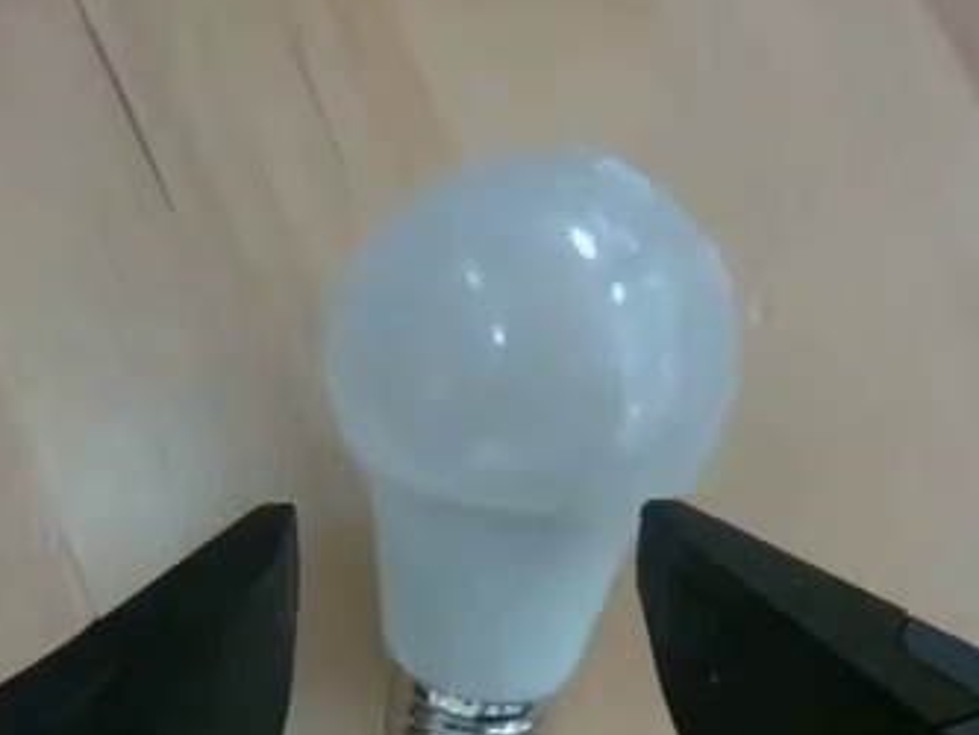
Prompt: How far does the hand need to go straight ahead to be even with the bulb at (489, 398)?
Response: about 1.6 in

